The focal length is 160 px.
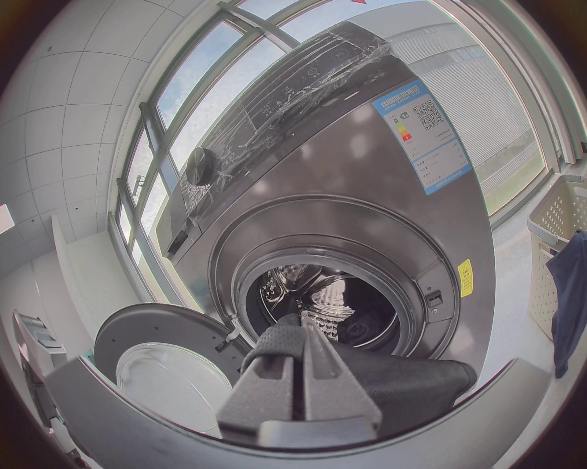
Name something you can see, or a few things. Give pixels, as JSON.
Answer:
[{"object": "black garment", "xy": [397, 382]}]

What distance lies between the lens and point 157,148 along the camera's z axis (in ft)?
4.071

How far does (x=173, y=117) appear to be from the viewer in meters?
1.162

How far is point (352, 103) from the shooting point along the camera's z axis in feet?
0.411

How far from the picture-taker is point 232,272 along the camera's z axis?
0.278 metres

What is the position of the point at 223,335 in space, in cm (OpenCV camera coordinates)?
(-15.5, 22.5, 29.8)

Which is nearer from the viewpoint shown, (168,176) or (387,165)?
(387,165)

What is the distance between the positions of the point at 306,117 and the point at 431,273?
0.226 m

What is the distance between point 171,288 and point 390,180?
2853mm

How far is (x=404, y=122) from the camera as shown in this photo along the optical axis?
11.5cm

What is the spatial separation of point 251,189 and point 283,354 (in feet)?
0.598

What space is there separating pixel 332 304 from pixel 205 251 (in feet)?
1.594

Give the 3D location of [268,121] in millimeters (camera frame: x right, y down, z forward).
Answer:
(-28, -126, 154)

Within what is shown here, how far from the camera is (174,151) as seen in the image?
1304mm

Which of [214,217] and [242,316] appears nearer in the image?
[214,217]

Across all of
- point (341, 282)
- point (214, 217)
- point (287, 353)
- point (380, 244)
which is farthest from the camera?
point (341, 282)

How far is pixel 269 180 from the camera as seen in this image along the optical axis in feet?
0.606

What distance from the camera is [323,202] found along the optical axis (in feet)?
0.563
